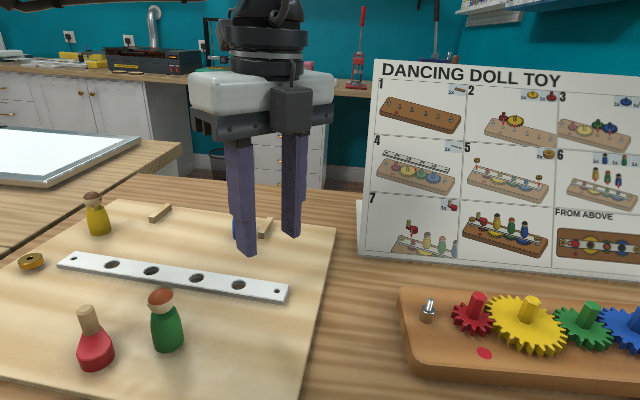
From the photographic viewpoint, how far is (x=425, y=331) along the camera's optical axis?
1.132ft

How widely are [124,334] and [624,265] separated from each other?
649 millimetres

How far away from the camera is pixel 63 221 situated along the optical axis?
0.539m

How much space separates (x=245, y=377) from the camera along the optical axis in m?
0.306

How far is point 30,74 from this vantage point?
2.221m

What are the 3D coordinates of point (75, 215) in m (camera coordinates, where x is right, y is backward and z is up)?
(-0.407, -0.558, -0.026)

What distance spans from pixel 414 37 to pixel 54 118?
103.83 inches

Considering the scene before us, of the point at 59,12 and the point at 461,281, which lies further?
the point at 59,12

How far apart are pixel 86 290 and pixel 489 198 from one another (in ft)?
1.783

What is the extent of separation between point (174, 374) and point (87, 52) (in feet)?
8.893

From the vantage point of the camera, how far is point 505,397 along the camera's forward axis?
31.2 cm

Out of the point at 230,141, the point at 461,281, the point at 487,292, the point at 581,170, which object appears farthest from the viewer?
the point at 581,170

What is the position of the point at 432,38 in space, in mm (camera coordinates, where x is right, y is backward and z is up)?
(832, -2478, 1194)

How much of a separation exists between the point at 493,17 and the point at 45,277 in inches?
88.46

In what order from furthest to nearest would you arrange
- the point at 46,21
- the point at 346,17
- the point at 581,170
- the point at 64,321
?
the point at 46,21 → the point at 346,17 → the point at 581,170 → the point at 64,321

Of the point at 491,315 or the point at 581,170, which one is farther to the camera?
the point at 581,170

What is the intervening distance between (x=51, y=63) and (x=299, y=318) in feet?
9.211

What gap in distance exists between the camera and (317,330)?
0.370 metres

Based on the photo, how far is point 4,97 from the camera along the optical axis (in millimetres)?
2305

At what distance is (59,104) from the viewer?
2.294m

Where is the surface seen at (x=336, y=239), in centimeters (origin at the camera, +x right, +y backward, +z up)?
(2.7, -53.8, -6.3)

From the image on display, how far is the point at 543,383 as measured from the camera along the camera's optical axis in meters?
0.314

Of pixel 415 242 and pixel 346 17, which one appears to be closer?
pixel 415 242
